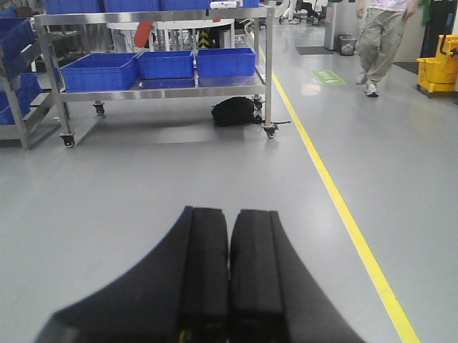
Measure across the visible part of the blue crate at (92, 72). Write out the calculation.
Actual span: about 51.6 cm
Edge pixels: (62, 73), (138, 71)
Span in pixels = sqrt((138 - 62)^2 + (73 - 71)^2) = 76 px
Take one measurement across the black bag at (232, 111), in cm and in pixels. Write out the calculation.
Actual span: about 32.4 cm
Edge pixels: (212, 113), (254, 110)
Span in pixels = sqrt((254 - 212)^2 + (113 - 110)^2) = 42 px
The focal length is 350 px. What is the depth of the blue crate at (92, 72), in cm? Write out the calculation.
Distance from the camera = focal length * actual span / span in pixels = 350 * 51.6 / 76 = 237.6 cm
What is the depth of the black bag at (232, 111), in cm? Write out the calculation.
Distance from the camera = focal length * actual span / span in pixels = 350 * 32.4 / 42 = 270.0 cm
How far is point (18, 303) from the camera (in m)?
1.226
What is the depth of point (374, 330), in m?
1.092
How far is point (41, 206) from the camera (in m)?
1.780
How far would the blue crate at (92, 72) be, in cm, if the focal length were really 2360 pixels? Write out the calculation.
Distance from the camera = focal length * actual span / span in pixels = 2360 * 51.6 / 76 = 1602.3 cm
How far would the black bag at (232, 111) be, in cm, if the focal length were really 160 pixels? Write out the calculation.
Distance from the camera = focal length * actual span / span in pixels = 160 * 32.4 / 42 = 123.4 cm
